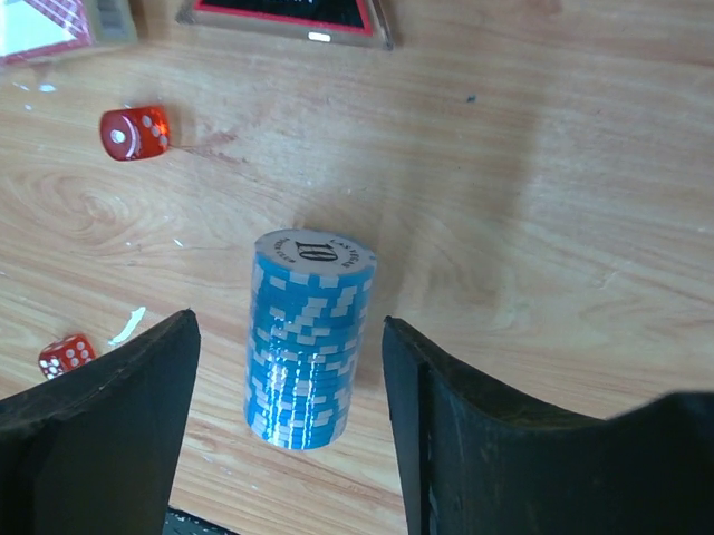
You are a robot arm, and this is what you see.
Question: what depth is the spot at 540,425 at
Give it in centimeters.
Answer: It's 7 centimeters away.

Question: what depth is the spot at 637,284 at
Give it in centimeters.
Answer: It's 16 centimeters away.

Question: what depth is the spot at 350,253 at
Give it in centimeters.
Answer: It's 16 centimeters away.

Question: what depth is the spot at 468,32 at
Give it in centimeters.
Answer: It's 14 centimeters away.

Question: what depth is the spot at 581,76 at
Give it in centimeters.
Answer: It's 14 centimeters away.

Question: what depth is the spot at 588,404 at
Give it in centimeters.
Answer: It's 18 centimeters away.

